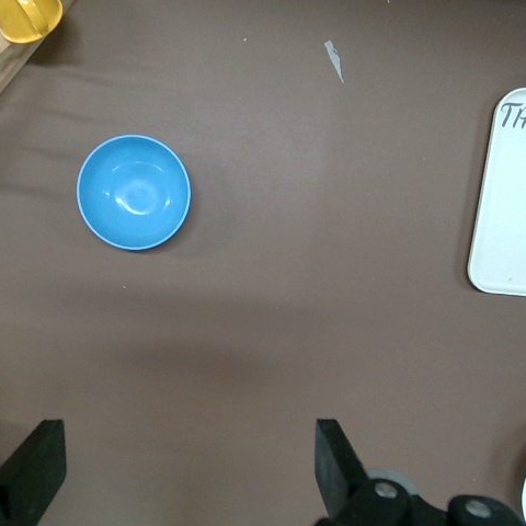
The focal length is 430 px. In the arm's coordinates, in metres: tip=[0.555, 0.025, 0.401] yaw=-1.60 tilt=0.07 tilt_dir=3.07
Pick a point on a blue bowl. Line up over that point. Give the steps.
Blue bowl: at (133, 189)
Spot straight below the gripper: (211, 265)
Offset right in the picture ~ -0.097 m
Offset up in the picture ~ 0.102 m
Picture right, in the arm's axes = (cos(yaw), sin(yaw)) = (cos(-1.60), sin(-1.60)) = (-0.029, -1.000)
Picture up, in the arm's axes = (-sin(yaw), cos(yaw)) = (1.000, -0.029)
Move = offset right * picture right + offset up * picture up = -0.097 * (-0.029, -1.000) + 0.102 * (1.000, -0.029) = (0.105, 0.094) m
Target = tip + move = (0.555, 0.025) + (0.105, 0.094) = (0.660, 0.119) m
Length of the move = sqrt(0.105**2 + 0.094**2) = 0.141 m
Lined up before moving (within 0.02 m)? 0.141 >= 0.02, so no
